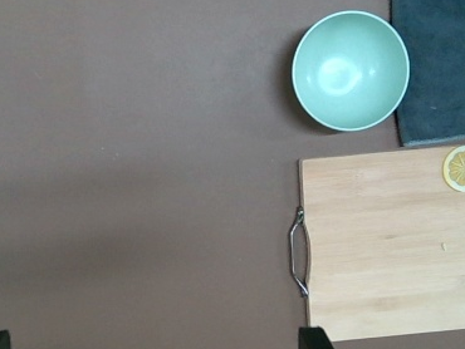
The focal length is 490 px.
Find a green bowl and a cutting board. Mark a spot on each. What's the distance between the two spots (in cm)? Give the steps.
Green bowl: at (352, 62), depth ≈ 57.8 cm
Cutting board: at (400, 244), depth ≈ 60.6 cm
Offset in the image plane ≈ 23.3 cm
Depth offset = 60.6 − 57.8 = 2.8 cm
Total distance = √(offset in the image plane² + depth offset²) = √(23.3² + 2.8²) = 23.5 cm
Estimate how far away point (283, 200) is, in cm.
60.6
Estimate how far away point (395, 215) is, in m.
0.601
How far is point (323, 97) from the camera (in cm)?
57.9
